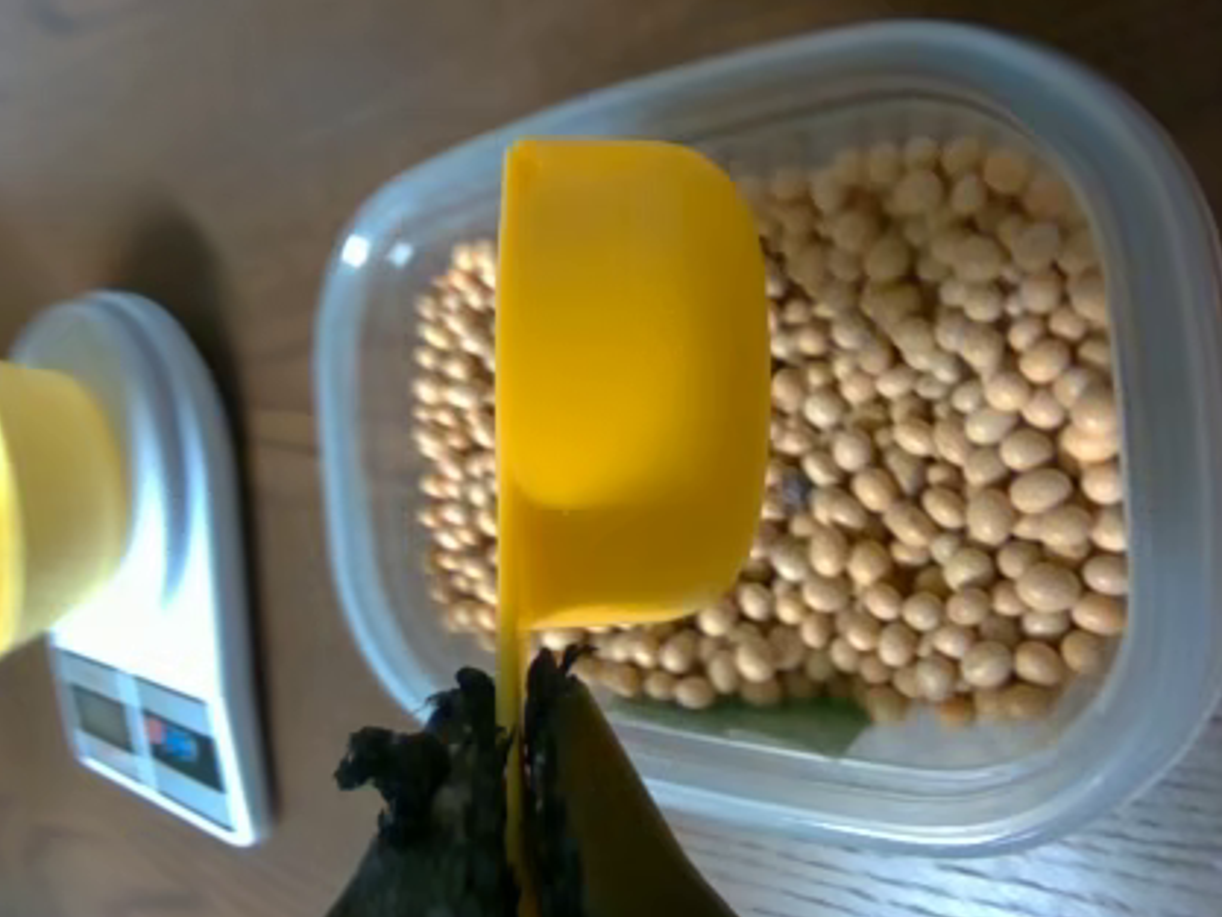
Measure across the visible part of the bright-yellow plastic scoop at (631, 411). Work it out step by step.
Physical size ≈ 5.6 cm
Edge pixels: (631, 142), (631, 622)
Apparent size = 622 - 142 = 480 px
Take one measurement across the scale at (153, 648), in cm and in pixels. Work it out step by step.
Physical size ≈ 21.9 cm
Edge pixels: (109, 295), (174, 812)
Apparent size = √((174 - 109)² + (812 - 295)²) = 521 px
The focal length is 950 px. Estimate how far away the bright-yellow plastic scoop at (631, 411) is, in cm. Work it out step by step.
Distance from the camera = focal length · physical size / apparent size = 950 · 5.6 / 480 = 11.1 cm
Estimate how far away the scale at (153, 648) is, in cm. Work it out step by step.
Distance from the camera = focal length · physical size / apparent size = 950 · 21.9 / 521 = 39.9 cm
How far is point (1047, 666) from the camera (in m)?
0.135
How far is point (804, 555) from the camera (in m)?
0.160
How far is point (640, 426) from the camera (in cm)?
10.4
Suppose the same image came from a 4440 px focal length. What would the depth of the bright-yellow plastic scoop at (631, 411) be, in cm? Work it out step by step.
Distance from the camera = focal length · physical size / apparent size = 4440 · 5.6 / 480 = 51.8 cm
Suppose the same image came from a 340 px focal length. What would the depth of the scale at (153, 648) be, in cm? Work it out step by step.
Distance from the camera = focal length · physical size / apparent size = 340 · 21.9 / 521 = 14.3 cm
